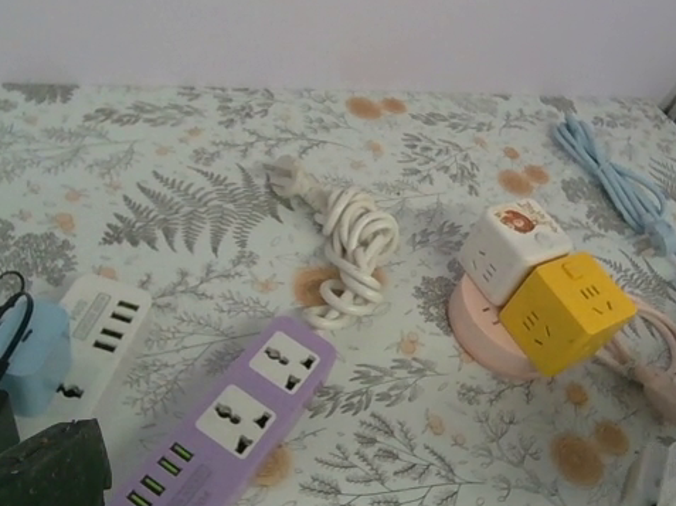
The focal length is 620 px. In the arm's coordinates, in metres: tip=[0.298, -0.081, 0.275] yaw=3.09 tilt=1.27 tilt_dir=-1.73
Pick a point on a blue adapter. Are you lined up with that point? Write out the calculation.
Blue adapter: pixel (36, 353)
Spot straight below the gripper: below the image
Offset right in the image ≈ -0.114 m
Offset up in the image ≈ 0.128 m
Image right, in the arm's axes = (cos(yaw), sin(yaw)) = (cos(3.09), sin(3.09)) = (-0.999, 0.052)
Image up, in the arm's axes = (-sin(yaw), cos(yaw)) = (-0.052, -0.999)
Move = offset right · image right + offset up · image up = -0.114 · (-0.999, 0.052) + 0.128 · (-0.052, -0.999) = (0.107, -0.134) m
Target = tip + move = (0.298, -0.081) + (0.107, -0.134) = (0.405, -0.215) m
Length of the move = √(0.107² + (-0.134)²) = 0.171 m
Lined up (within 0.02 m)? 0.171 ≥ 0.02, so no
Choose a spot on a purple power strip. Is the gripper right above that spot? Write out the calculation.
Purple power strip: pixel (214, 438)
Spot straight below the gripper: below the image
Offset right in the image ≈ -0.021 m
Offset up in the image ≈ 0.121 m
Image right, in the arm's axes = (cos(yaw), sin(yaw)) = (cos(3.09), sin(3.09)) = (-0.999, 0.052)
Image up, in the arm's axes = (-sin(yaw), cos(yaw)) = (-0.052, -0.999)
Move = offset right · image right + offset up · image up = -0.021 · (-0.999, 0.052) + 0.121 · (-0.052, -0.999) = (0.015, -0.122) m
Target = tip + move = (0.298, -0.081) + (0.015, -0.122) = (0.313, -0.203) m
Length of the move = √(0.015² + (-0.122)²) = 0.123 m
Lined up (within 0.02 m)? 0.123 ≥ 0.02, so no
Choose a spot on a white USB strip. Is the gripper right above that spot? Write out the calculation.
White USB strip: pixel (99, 333)
Spot straight below the gripper: below the image
Offset right in the image ≈ -0.098 m
Offset up in the image ≈ 0.173 m
Image right, in the arm's axes = (cos(yaw), sin(yaw)) = (cos(3.09), sin(3.09)) = (-0.999, 0.052)
Image up, in the arm's axes = (-sin(yaw), cos(yaw)) = (-0.052, -0.999)
Move = offset right · image right + offset up · image up = -0.098 · (-0.999, 0.052) + 0.173 · (-0.052, -0.999) = (0.089, -0.178) m
Target = tip + move = (0.298, -0.081) + (0.089, -0.178) = (0.387, -0.259) m
Length of the move = √(0.089² + (-0.178)²) = 0.199 m
Lined up (within 0.02 m)? 0.199 ≥ 0.02, so no
